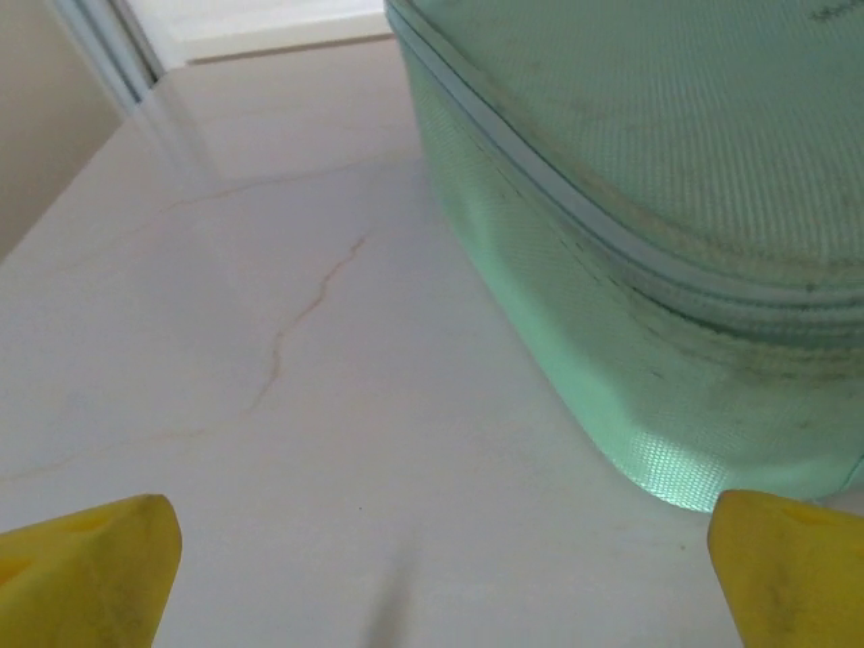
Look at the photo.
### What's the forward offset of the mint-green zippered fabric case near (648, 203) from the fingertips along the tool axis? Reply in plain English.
In the gripper's forward direction, the gap from the tips to the mint-green zippered fabric case near (648, 203) measures 3 cm.

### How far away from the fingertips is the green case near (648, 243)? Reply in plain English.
Distance from the claw tips to the green case near (648, 243) is estimated at 6 cm.

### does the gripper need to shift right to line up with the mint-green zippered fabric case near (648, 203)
yes

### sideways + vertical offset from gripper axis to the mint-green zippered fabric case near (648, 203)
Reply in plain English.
To center the mint-green zippered fabric case near (648, 203) on the tool axis, the gripper moves 4 cm right and 5 cm up.

